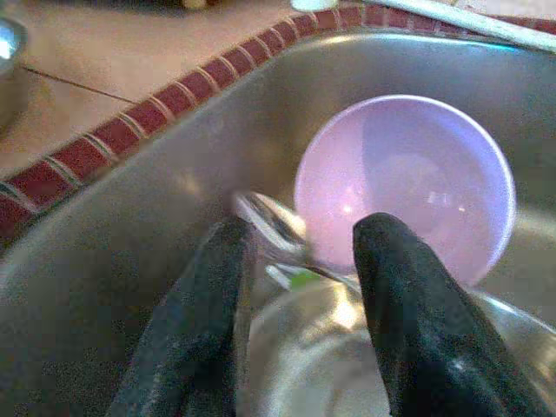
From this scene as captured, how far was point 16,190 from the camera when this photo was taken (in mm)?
137

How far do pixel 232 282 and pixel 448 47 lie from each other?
10.17 inches

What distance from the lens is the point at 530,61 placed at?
0.228 metres

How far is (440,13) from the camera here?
0.817 feet

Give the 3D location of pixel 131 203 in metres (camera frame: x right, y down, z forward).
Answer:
(-0.075, 0.000, 0.176)

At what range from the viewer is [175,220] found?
20.8 cm

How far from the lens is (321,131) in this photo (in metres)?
0.263

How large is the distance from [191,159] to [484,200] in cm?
18.1

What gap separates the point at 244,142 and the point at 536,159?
0.218 meters

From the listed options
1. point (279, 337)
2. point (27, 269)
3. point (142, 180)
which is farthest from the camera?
point (279, 337)

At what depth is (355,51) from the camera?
10.63 inches

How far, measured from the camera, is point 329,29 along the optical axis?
0.872 feet

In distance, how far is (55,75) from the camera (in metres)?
0.207

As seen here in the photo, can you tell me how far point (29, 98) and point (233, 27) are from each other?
14.4 cm

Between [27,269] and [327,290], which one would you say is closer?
[27,269]

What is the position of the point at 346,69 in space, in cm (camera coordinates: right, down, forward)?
(5.4, -10.6, 27.5)

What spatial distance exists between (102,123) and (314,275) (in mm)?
175

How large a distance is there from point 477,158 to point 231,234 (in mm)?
191

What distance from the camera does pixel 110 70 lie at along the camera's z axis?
0.210m

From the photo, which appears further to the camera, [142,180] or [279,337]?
[279,337]

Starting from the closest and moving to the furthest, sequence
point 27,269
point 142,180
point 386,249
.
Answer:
point 386,249, point 27,269, point 142,180

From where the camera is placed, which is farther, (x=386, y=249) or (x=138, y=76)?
(x=138, y=76)

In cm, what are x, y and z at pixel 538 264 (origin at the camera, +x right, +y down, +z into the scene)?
(20.3, 4.8, 27.0)
